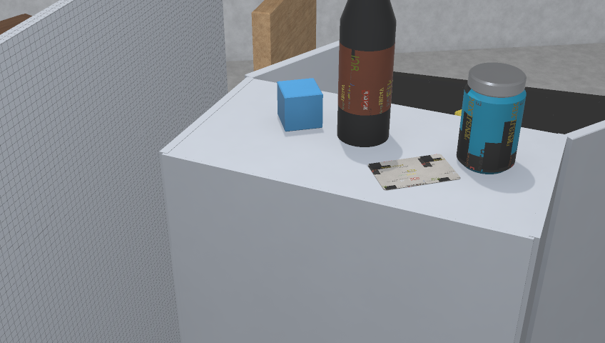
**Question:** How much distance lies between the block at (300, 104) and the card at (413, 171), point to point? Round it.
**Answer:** ~6 inches

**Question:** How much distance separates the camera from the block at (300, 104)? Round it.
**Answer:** ~34 inches

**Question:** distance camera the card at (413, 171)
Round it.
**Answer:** ~32 inches

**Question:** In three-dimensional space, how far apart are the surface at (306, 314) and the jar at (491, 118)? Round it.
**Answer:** ~12 inches

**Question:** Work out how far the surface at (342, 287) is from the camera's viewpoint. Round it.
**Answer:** ~33 inches

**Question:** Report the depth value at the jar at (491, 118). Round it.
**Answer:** ~30 inches

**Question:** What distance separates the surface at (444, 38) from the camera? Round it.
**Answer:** ~176 inches

